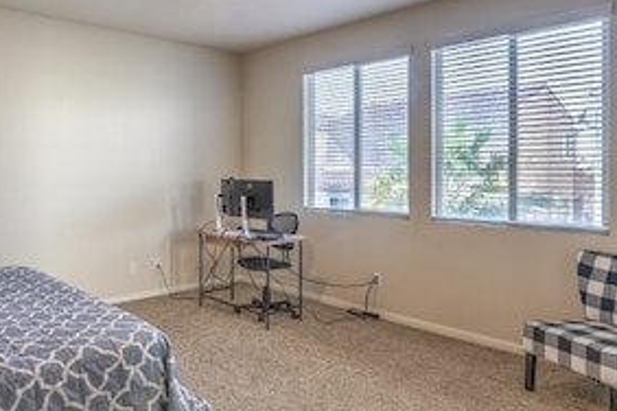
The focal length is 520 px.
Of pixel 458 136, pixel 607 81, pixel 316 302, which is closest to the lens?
pixel 607 81

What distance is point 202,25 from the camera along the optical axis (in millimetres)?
4549

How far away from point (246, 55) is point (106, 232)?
2.50m

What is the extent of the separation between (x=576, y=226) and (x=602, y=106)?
0.77m

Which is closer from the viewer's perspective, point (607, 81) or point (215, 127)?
point (607, 81)

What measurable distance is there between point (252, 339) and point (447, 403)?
4.74ft

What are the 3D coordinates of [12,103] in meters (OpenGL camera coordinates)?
(-2.44, 0.84, -3.87)

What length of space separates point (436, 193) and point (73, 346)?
3.22 metres

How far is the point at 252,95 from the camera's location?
567cm

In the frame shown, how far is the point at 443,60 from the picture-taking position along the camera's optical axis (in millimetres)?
4297

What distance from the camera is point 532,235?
3.92 meters

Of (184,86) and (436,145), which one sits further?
(184,86)

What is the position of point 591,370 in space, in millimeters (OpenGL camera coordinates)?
(1340, -799, -2938)

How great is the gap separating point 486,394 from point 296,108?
3119 millimetres

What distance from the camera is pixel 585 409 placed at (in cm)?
316

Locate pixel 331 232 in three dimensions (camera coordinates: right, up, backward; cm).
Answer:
(15, -24, -511)

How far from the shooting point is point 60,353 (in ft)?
5.75

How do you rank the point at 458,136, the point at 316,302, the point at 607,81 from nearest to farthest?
the point at 607,81 → the point at 458,136 → the point at 316,302

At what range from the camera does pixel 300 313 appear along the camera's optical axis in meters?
4.64

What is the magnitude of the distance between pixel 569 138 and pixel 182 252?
3.49 meters

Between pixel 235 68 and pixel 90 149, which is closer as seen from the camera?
pixel 90 149

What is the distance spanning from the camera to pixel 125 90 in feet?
15.4

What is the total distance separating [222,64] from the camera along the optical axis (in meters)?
5.55
